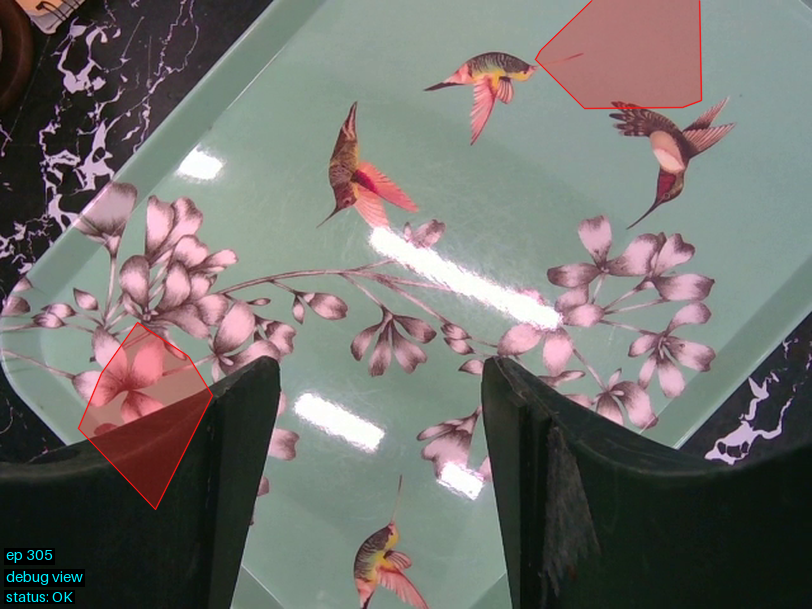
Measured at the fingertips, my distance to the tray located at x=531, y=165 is 7 inches.
